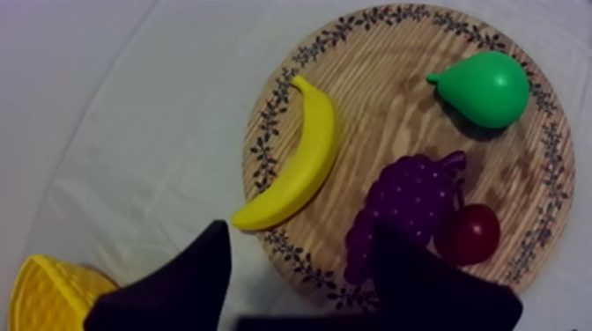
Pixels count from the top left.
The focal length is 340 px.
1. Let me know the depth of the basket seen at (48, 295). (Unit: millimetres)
321 mm
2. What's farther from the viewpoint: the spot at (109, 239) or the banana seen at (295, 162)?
The spot at (109, 239)
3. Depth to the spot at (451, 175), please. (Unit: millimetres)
259 mm
